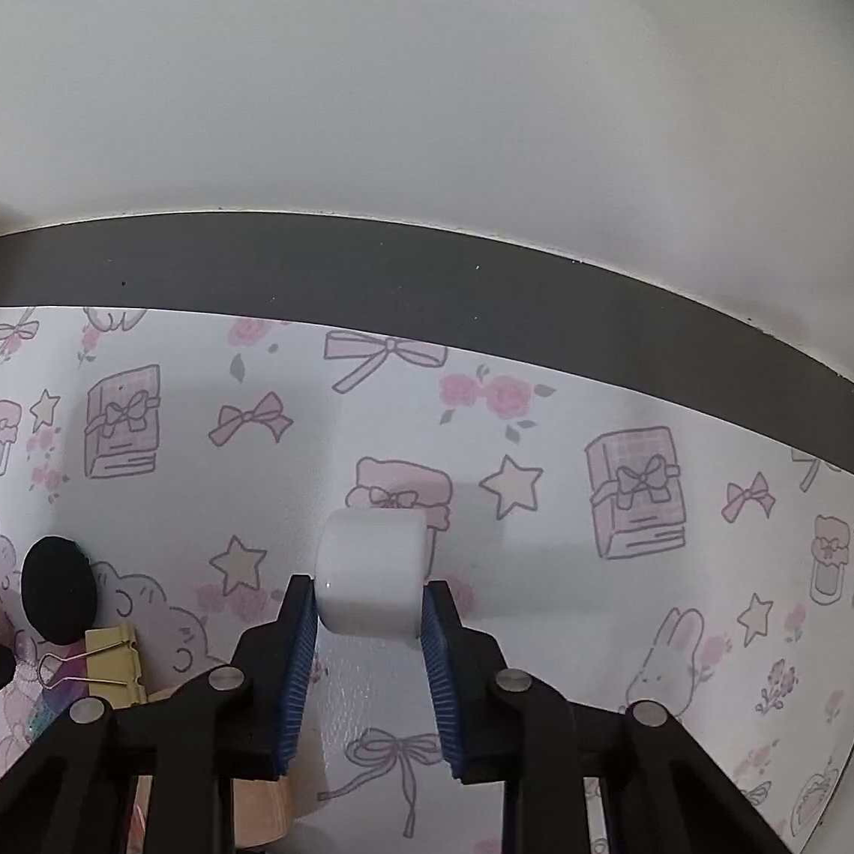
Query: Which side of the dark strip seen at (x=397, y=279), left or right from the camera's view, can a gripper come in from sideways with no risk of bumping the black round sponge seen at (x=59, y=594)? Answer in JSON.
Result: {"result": "right"}
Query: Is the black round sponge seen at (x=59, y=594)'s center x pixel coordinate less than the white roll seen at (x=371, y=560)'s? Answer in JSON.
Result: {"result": "yes"}
